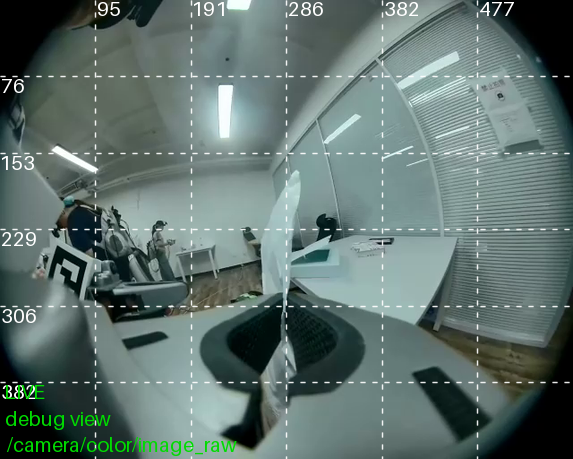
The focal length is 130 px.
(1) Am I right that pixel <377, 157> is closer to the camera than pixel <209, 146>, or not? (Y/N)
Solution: Y.
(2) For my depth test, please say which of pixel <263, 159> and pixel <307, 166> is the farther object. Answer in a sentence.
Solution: That's pixel <263, 159>.
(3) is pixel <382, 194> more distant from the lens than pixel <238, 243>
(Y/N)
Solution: N.
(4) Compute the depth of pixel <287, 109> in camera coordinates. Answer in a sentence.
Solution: The camera is 2.06 m from pixel <287, 109>.
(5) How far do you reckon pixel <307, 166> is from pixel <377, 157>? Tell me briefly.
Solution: About 1.20 m.
